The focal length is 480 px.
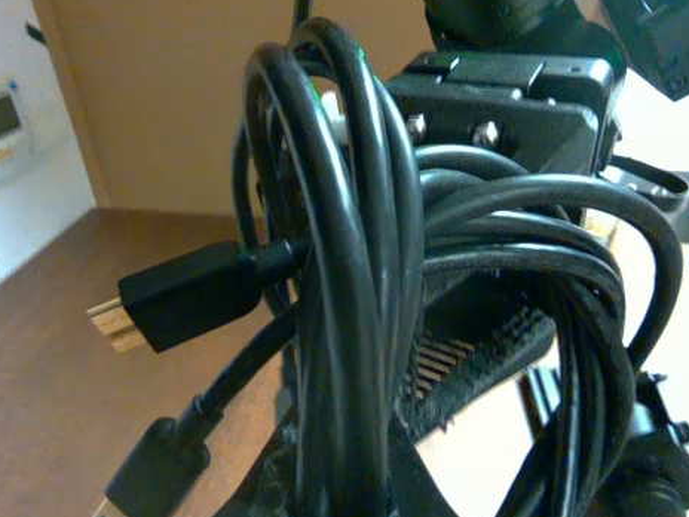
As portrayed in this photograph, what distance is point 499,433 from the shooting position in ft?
1.660

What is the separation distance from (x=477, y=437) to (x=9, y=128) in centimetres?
76.8

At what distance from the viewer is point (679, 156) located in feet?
7.742

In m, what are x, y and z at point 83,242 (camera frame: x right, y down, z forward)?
(-0.447, -0.027, 0.829)

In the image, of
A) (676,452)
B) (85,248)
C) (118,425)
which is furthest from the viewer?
(85,248)

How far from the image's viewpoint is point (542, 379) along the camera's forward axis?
1.784 feet

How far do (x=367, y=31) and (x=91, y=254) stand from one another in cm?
56.2

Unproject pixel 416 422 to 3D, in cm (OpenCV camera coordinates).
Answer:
(2.3, 5.1, 15.0)

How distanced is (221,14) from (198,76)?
10.7cm

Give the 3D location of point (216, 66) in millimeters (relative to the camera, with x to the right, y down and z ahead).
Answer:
(-202, -303, 760)

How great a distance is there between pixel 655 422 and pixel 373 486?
316 millimetres

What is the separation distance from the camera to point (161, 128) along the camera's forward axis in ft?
2.744

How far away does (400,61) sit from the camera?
0.708 meters

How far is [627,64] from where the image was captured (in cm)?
19.3

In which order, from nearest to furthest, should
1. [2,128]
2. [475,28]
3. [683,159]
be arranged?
[475,28] < [2,128] < [683,159]

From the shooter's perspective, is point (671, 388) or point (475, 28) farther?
point (671, 388)

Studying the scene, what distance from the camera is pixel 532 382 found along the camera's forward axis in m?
0.544

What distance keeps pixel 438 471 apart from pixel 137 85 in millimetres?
737

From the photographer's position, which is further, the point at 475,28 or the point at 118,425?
the point at 118,425

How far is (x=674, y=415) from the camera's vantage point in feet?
0.979

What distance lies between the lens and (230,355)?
601 millimetres

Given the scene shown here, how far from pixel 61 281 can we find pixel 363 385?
795 millimetres
